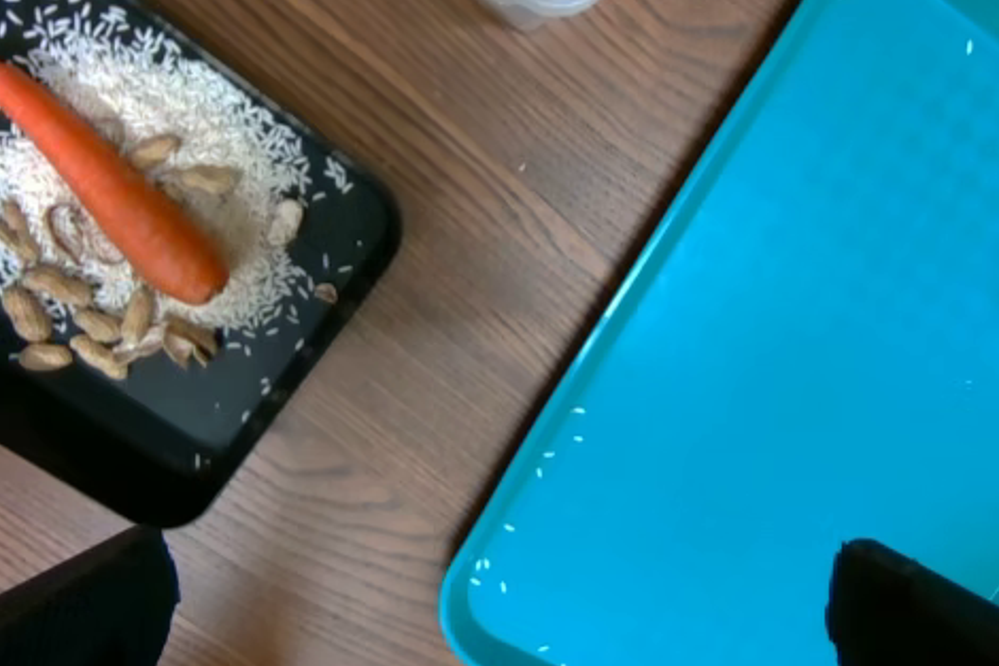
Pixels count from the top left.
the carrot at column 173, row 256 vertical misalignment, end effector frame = down by 2.7 cm
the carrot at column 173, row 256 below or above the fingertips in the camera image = above
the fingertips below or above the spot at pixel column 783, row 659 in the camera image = above
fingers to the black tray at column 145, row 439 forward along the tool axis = 19.9 cm
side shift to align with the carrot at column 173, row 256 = left by 13.4 cm
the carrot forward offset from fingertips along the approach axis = 19.1 cm
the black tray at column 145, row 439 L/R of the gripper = left
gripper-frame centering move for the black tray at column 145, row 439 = left by 17.2 cm, then down by 12.3 cm
